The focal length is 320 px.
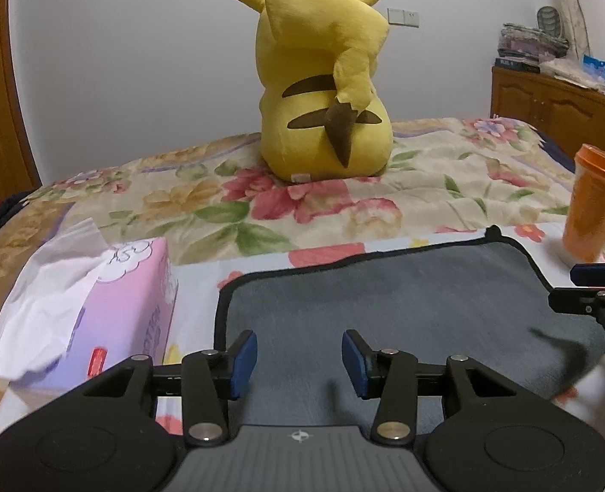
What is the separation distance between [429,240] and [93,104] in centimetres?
157.2

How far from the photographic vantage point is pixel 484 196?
1.499 ft

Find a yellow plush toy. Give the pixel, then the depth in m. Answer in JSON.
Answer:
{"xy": [324, 75], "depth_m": 0.447}

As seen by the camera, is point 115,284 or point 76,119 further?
point 76,119

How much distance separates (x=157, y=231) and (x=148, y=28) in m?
1.244

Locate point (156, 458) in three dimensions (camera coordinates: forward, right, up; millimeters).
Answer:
(45, -28, -39)

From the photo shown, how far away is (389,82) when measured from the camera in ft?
4.608

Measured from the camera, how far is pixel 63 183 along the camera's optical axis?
23.35 inches

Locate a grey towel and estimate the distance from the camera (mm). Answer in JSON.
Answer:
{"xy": [384, 301], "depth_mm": 239}

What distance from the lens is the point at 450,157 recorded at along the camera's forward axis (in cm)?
60.1

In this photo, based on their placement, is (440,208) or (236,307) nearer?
(236,307)

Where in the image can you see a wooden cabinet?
(564,101)

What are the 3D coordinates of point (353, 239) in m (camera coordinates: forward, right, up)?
(0.374, 0.060, 0.008)

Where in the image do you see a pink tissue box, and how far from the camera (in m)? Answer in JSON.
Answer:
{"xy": [98, 306], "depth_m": 0.173}

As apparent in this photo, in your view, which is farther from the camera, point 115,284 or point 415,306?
point 415,306

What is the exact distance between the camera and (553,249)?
30.0 centimetres

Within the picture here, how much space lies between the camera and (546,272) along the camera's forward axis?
10.50 inches

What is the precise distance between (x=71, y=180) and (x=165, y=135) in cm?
82.3

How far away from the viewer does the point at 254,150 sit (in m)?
0.643

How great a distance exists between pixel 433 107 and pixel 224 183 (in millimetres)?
1429

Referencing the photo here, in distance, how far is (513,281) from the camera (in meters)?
0.241
